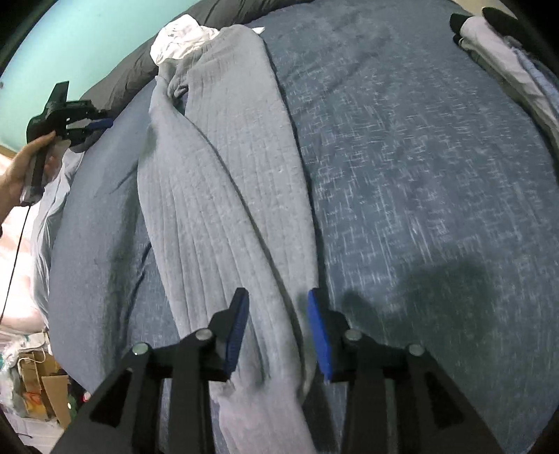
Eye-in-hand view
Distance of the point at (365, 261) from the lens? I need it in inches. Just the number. 6.2
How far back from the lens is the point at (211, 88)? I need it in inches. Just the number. 12.4
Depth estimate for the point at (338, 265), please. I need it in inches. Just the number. 6.5
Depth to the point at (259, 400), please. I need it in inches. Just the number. 5.2
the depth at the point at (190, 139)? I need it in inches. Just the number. 10.6
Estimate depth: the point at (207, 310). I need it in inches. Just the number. 7.2
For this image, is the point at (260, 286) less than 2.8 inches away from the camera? nope
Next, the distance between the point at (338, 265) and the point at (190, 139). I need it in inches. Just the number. 10.4
